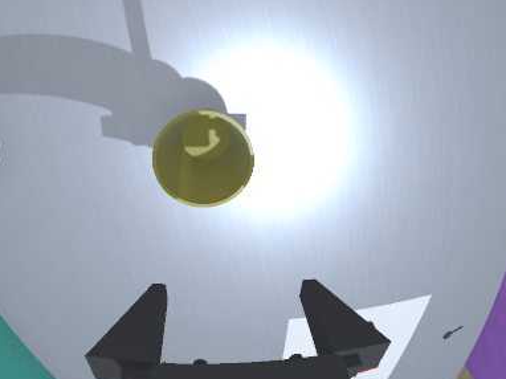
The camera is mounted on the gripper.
Q: In the eye-in-hand camera, how far vertically is the cup at pixel (203, 158) from the gripper's approach line?
A: Moving 0.7 in up aligns it.
Q: Along the approach direction, how far is the cup at pixel (203, 158) past the fingertips?
A: I'd say 6.9 in.
Q: Should the TCP slide left or right to align with the cup at pixel (203, 158)?
A: Pretty sure it's left.
Q: How far must the fingertips go to be at point (35, 80)?
A: Roughly 11.3 in.
Q: Tell me the distance between the camera and point (219, 269).
A: 14.6 in.
